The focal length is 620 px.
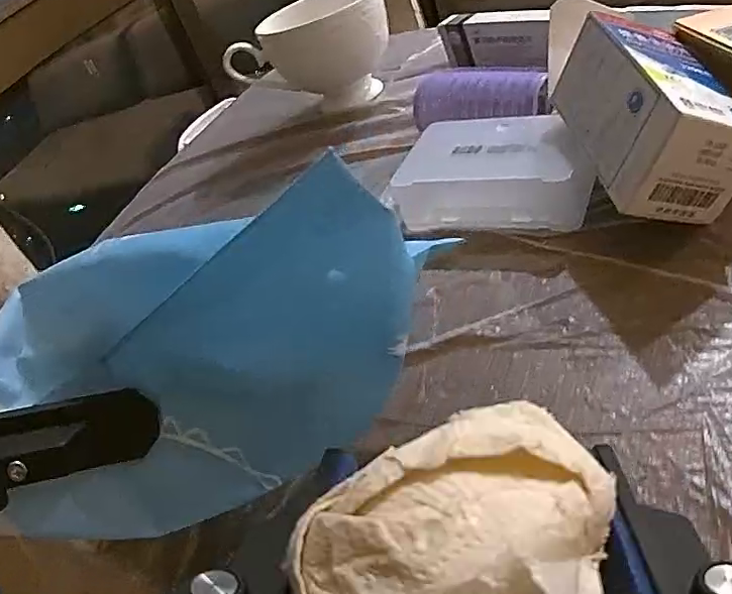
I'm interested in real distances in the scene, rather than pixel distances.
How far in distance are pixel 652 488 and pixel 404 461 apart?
0.101m

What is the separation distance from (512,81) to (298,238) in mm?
188

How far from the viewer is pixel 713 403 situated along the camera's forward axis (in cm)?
16.1

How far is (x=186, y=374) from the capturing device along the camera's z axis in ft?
0.483

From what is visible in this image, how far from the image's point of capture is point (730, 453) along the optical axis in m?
0.148

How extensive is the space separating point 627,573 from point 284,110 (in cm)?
42.5

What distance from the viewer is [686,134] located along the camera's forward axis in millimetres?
177

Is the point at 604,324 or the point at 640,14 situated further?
the point at 640,14

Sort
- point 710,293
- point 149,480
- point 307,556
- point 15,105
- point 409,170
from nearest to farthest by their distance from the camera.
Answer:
point 307,556 < point 149,480 < point 710,293 < point 409,170 < point 15,105

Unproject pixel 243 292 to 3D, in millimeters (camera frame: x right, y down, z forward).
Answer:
(-29, -1, 145)

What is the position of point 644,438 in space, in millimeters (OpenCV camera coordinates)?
(80, 41, 164)

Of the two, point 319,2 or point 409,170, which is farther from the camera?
point 319,2

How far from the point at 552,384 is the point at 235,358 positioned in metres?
0.100

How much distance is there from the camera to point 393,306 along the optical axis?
15.3cm

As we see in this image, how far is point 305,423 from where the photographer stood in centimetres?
15.9

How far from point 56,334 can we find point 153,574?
0.100 m

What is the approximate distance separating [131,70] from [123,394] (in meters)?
1.231

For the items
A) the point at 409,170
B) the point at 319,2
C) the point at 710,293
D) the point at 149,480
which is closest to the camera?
the point at 149,480

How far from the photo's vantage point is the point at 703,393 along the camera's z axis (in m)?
0.165

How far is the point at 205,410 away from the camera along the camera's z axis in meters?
0.150

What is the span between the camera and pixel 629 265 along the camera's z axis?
0.214 m

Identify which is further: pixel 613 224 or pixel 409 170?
pixel 409 170

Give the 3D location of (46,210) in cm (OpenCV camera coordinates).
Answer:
(-60.8, -16.5, 106.2)
